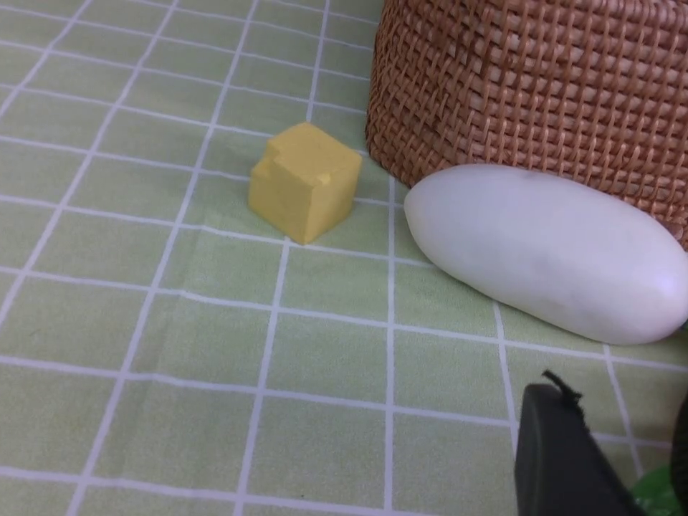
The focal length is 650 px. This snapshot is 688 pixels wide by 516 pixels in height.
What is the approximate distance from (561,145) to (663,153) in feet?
0.153

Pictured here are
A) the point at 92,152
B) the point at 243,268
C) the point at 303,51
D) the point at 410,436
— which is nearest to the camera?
the point at 410,436

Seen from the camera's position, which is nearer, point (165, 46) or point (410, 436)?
point (410, 436)

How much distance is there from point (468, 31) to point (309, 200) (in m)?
0.096

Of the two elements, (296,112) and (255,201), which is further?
(296,112)

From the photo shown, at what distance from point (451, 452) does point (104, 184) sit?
0.185 metres

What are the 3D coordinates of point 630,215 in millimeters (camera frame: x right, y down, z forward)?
(118, -18, 263)

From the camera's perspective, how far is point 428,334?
26.1cm

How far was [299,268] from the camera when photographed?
0.274 meters

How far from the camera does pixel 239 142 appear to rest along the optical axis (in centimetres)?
32.9

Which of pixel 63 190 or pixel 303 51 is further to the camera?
pixel 303 51

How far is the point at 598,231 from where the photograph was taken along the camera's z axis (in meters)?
0.254

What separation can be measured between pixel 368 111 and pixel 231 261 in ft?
0.410

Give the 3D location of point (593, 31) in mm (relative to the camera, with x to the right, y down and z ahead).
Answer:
(99, -90, 254)

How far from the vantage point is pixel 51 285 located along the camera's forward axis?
24.6cm

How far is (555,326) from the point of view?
27.9 cm

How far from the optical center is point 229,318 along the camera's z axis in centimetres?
24.9

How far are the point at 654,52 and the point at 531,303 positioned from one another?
0.112 metres

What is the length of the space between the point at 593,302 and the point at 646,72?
0.098 metres

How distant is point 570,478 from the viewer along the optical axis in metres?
0.081

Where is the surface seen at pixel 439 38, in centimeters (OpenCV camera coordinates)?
(4.1, -9.5, 28.0)

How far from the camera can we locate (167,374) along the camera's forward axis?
8.96 inches

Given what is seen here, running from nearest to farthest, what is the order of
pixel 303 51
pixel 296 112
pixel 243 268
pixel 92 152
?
pixel 243 268 → pixel 92 152 → pixel 296 112 → pixel 303 51
